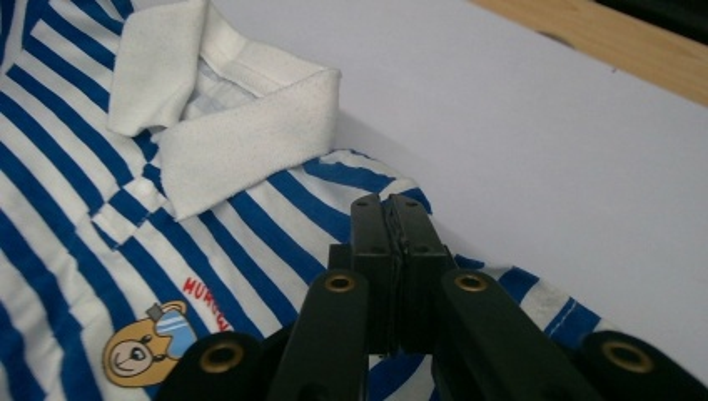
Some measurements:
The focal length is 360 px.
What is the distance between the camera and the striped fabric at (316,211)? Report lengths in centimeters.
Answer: Estimated at 14.3 centimeters.
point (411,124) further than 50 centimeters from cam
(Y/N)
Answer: N.
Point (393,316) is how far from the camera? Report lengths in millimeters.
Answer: It's roughly 81 millimeters from the lens.
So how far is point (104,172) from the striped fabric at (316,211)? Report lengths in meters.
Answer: Best guess: 0.123 meters.
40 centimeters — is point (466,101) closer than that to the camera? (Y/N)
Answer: Y.
